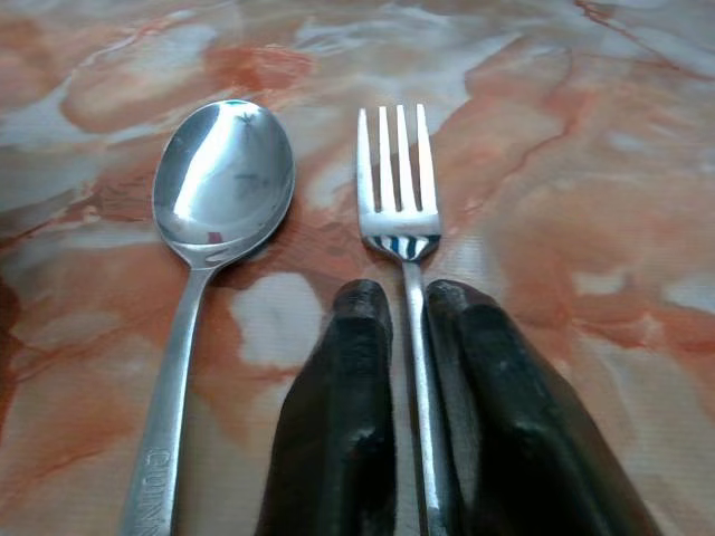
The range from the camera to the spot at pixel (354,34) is 22.2cm.
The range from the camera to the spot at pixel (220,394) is 9.7cm.
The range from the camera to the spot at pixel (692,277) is 11.7cm.
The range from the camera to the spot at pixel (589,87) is 18.4cm.
